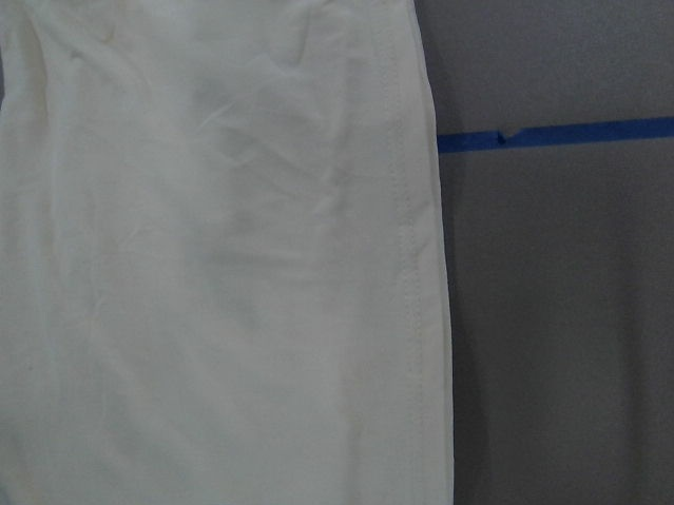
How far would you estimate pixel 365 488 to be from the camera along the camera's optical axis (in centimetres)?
25.5

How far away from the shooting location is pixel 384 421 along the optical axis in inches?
10.00

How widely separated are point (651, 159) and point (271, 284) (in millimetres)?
204

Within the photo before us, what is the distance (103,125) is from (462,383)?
10.62 inches

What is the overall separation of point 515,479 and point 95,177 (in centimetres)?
29.9

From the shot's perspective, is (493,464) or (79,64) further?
(79,64)

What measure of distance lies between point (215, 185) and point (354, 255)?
0.307 ft

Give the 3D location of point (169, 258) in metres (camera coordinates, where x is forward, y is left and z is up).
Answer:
(0.294, 0.101, -0.004)

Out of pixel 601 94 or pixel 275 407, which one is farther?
pixel 275 407

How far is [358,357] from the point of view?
25.9cm

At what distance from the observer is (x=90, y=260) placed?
30.6 centimetres

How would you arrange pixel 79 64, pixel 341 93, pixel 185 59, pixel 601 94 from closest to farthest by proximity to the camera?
pixel 601 94
pixel 341 93
pixel 185 59
pixel 79 64

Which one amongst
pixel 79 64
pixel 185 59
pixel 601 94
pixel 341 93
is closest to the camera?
pixel 601 94

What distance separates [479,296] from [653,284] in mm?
80

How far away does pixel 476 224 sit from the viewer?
25.4 centimetres

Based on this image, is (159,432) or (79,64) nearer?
(159,432)

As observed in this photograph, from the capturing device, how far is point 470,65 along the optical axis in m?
0.260

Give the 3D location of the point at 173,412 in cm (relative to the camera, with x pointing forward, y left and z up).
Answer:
(29.0, 9.7, -9.5)

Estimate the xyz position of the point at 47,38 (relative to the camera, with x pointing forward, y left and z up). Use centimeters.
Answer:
(33.6, 20.0, 14.8)

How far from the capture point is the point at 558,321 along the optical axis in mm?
242

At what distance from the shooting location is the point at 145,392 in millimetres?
295

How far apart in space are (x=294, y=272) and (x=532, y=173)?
136mm

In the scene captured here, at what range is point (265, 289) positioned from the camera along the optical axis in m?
0.279
